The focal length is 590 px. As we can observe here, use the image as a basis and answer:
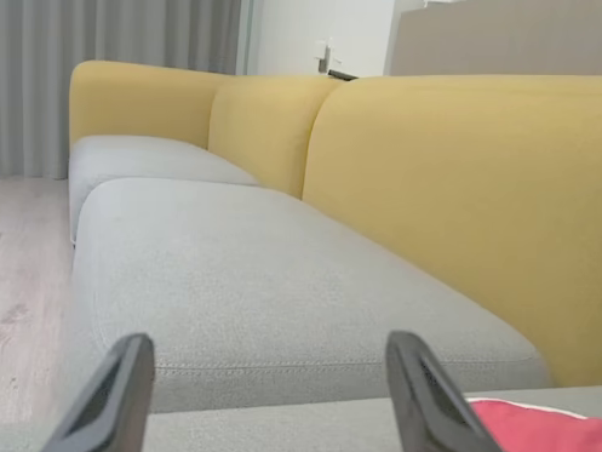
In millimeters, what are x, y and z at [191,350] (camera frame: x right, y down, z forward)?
(-107, 123, 572)

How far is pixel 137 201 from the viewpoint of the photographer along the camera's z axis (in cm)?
119.0

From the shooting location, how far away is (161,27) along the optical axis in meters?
3.44

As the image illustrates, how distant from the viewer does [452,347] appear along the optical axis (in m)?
0.67

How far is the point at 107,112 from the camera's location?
2664 mm

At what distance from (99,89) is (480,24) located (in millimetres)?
1724

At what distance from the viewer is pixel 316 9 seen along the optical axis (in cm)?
247.9

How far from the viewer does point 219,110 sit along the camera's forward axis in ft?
8.41

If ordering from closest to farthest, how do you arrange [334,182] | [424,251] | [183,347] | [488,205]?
1. [183,347]
2. [488,205]
3. [424,251]
4. [334,182]

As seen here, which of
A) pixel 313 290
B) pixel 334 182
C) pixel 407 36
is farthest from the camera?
pixel 407 36

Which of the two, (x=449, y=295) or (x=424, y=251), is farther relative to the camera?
(x=424, y=251)

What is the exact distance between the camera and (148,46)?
3432mm

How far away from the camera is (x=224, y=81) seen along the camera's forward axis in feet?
9.00

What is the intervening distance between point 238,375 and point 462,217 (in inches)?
22.57

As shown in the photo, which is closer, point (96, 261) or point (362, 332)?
point (362, 332)

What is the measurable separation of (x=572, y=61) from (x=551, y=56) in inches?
2.35

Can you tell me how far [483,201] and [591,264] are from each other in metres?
0.23

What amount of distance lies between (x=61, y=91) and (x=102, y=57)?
295mm

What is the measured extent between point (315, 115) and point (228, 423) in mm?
1397

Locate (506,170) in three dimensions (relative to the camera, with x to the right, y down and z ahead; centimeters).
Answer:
(30.9, -8.1, 92.7)

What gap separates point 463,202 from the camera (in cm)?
101.6

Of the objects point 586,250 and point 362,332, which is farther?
point 586,250

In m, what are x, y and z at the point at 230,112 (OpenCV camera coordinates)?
(-0.277, -0.443, 2.403)
